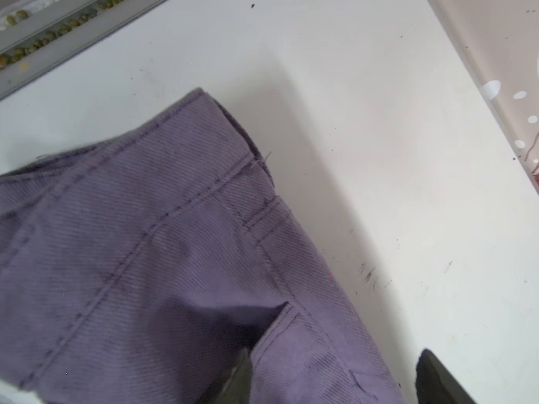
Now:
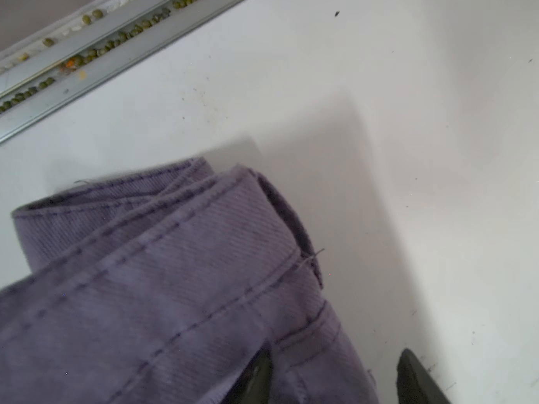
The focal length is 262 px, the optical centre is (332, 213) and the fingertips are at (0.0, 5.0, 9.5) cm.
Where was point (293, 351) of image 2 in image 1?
[257, 228]
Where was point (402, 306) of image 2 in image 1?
[342, 227]
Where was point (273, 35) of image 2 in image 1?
[202, 23]
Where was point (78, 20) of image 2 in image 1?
[1, 21]
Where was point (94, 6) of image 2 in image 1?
[18, 7]
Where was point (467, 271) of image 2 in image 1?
[385, 194]
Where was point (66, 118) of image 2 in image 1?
[16, 104]
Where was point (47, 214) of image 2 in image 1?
[22, 179]
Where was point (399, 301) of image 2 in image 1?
[339, 223]
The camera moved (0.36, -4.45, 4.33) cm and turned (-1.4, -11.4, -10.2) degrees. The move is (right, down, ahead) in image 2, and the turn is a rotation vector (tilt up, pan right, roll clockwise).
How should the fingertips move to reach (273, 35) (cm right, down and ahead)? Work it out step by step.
Same point in image 1: (202, 23)
Lens distortion: small, but non-square pixels can throw off triangulation
Estimated depth ≈ 14.4 cm
Right of the camera ≈ -3.2 cm
Down from the camera ≈ -9.1 cm
Offset = (right, down, depth) − fingertips = (-3.2, -9.1, 14.4) − (0.0, 5.0, 9.5) = (-3.2, -14.1, 4.9) cm
Between the fingers? no
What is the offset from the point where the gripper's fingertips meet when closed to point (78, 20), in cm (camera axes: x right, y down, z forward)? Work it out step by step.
Same point in image 1: (1, 21)
Lens distortion: small
Corrected for the turn = (1, 21) rotated by (1.4, 11.4, 10.2) degrees = (136, 4)
Parallax in x = 136 − 78 = 58 px
Pixels from centre = 136 − 332 = -196 px
Depth = (focal length × move right − pixels from centre × move ahead) ÷ parallax = (262 × 0.36 − (-196) × 4.33) ÷ 58 = (94.32 − (-848.68)) ÷ 58 = 943 ÷ 58 = 16.3 cm
Right of the camera ≈ -15.9 cm
Down from the camera ≈ -11.3 cm
Offset = (right, down, depth) − fingertips = (-15.9, -11.3, 16.3) − (0.0, 5.0, 9.5) = (-15.9, -16.3, 6.8) cm
Between the fingers? no
